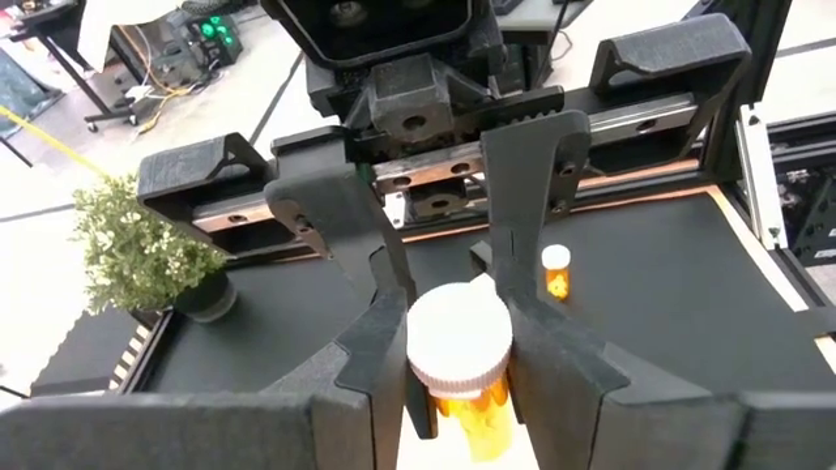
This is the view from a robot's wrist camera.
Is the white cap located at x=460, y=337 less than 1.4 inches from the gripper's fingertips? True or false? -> True
